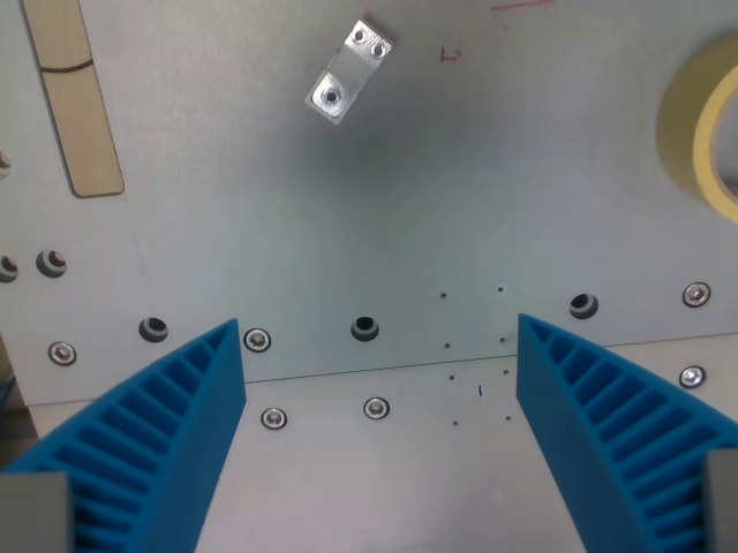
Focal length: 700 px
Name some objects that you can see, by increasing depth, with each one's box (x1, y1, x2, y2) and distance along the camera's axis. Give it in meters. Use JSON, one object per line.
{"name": "yellow masking tape roll", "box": [657, 37, 738, 222], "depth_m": 0.369}
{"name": "silver metal bracket", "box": [306, 20, 392, 124], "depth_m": 0.384}

